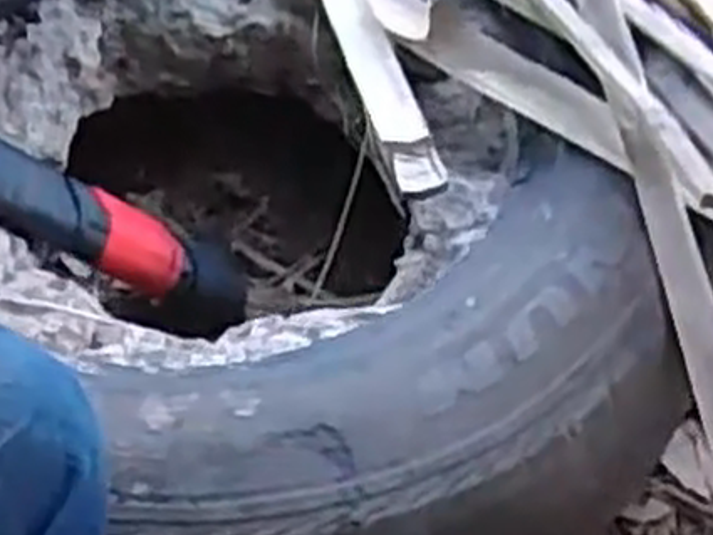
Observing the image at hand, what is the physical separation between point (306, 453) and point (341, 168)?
1.249 feet

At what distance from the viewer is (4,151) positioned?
0.79 m

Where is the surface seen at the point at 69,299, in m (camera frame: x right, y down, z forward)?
(-0.158, 0.018, 0.722)

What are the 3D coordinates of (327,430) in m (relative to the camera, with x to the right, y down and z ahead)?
(-0.013, 0.074, 0.588)

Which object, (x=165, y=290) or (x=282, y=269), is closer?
(x=165, y=290)

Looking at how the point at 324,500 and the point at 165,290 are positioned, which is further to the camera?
the point at 165,290

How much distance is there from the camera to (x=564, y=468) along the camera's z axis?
608 mm

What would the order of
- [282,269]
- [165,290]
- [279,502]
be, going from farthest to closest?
[282,269]
[165,290]
[279,502]

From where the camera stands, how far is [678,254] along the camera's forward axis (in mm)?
653

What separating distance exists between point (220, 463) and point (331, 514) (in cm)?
5.4

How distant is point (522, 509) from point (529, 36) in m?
0.30

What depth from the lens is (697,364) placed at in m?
0.64

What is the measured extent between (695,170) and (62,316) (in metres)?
0.34

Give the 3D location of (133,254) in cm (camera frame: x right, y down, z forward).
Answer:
(-13.7, -0.8, 80.5)

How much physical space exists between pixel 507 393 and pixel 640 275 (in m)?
0.10

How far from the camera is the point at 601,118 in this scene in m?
0.73

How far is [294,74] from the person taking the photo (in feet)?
2.85

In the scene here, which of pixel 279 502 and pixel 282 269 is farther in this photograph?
pixel 282 269

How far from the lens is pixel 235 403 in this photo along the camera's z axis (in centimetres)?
60.3

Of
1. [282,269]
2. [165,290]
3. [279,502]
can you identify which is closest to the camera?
[279,502]

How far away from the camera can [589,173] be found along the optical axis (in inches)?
28.12

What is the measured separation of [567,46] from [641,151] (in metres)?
0.09

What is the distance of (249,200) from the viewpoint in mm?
943
